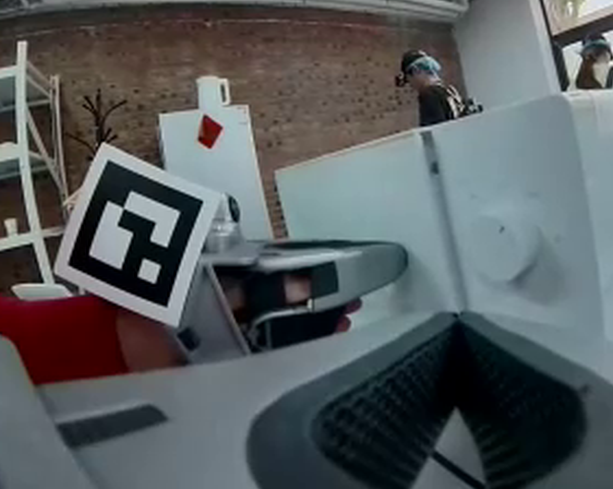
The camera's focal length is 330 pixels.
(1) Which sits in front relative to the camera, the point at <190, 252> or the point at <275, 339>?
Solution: the point at <190, 252>
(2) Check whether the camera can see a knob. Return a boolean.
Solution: true
